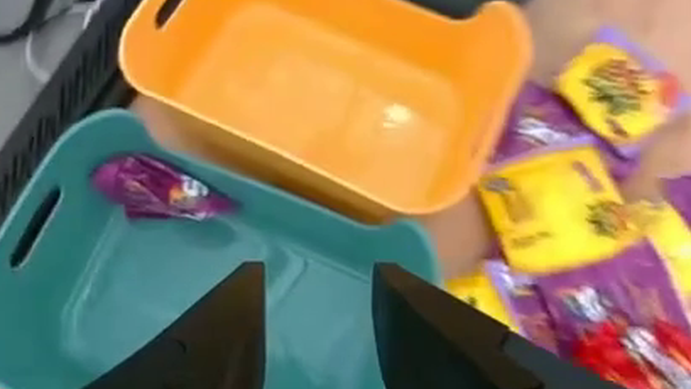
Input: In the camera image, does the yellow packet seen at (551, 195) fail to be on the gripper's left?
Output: Yes.
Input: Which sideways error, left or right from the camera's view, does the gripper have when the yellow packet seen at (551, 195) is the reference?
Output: Left.
